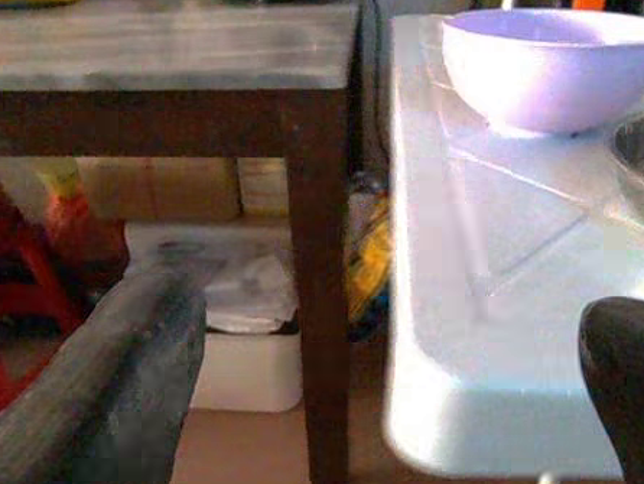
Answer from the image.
> Measure the straight-line distance from the surface at (51, 376) to the bowl at (560, 64). No need to be exact.
312 mm
> Tell me how far into the scene the surface at (598, 390) sits, measured from the camera. No need to be exact.
92 mm
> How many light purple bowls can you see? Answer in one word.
One
> What's the distance from my viewpoint to the surface at (51, 376)? No need to be exact.
69 mm
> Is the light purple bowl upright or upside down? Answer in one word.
Upright
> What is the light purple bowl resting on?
The white table
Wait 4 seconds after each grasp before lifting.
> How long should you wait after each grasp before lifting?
4 seconds
